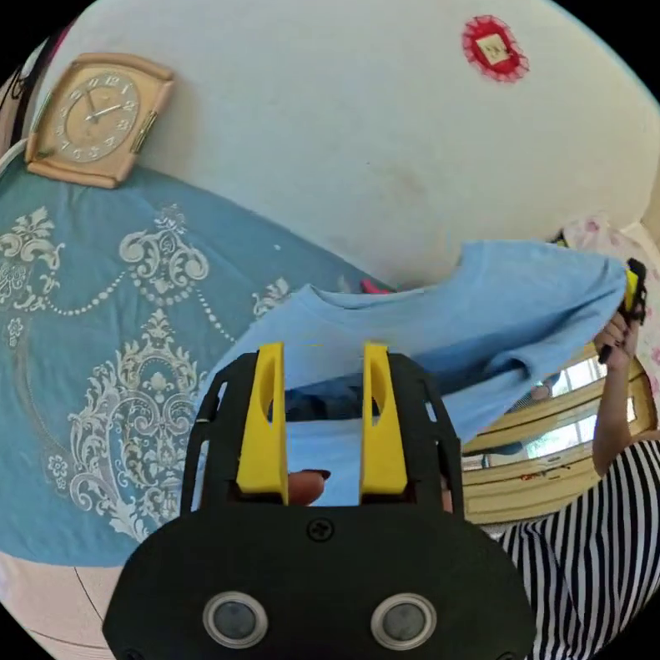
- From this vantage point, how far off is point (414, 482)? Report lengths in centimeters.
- 5.8 centimeters
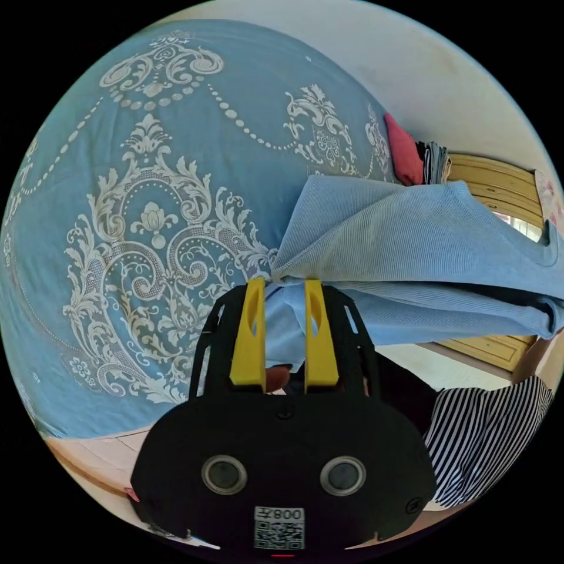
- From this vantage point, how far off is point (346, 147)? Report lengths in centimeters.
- 29.3 centimeters
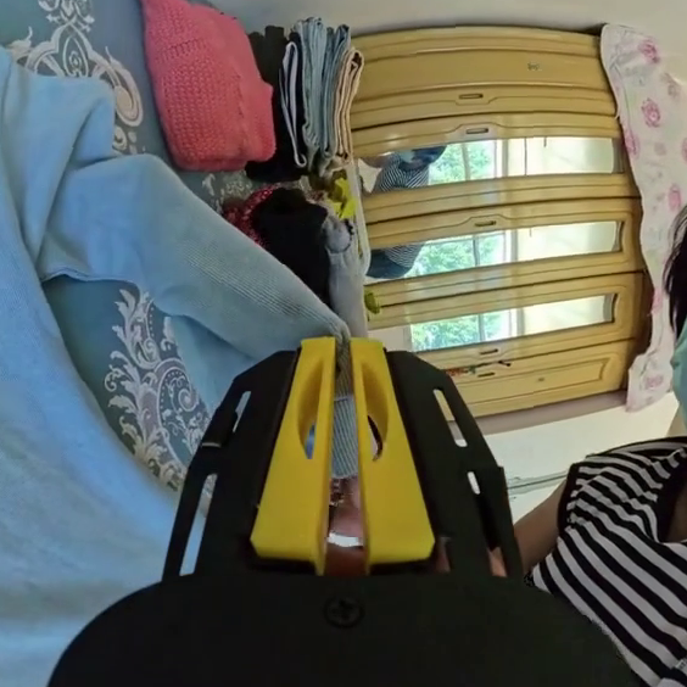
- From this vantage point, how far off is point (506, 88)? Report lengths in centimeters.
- 97.9 centimeters
